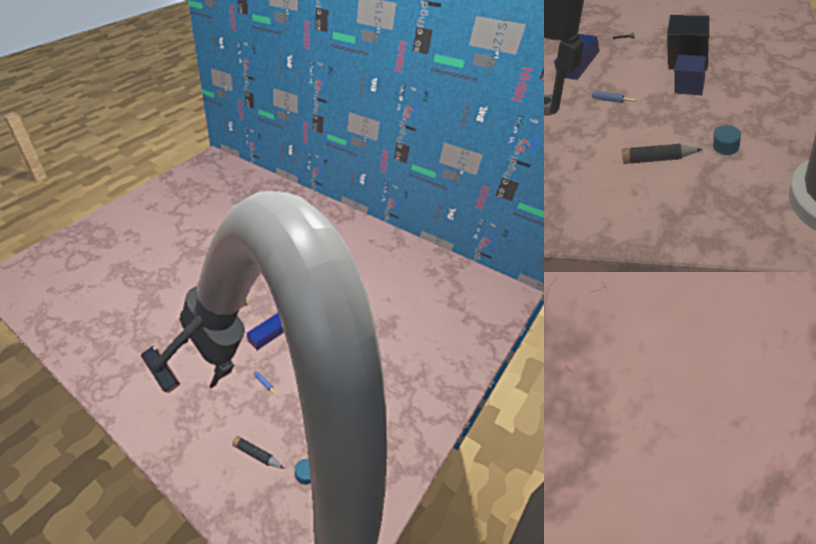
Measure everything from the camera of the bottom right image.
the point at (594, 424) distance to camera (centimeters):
13.9
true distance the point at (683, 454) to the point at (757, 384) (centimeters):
3.9
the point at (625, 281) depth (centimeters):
13.1
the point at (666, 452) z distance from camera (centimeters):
15.4
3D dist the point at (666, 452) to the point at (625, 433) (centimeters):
1.8
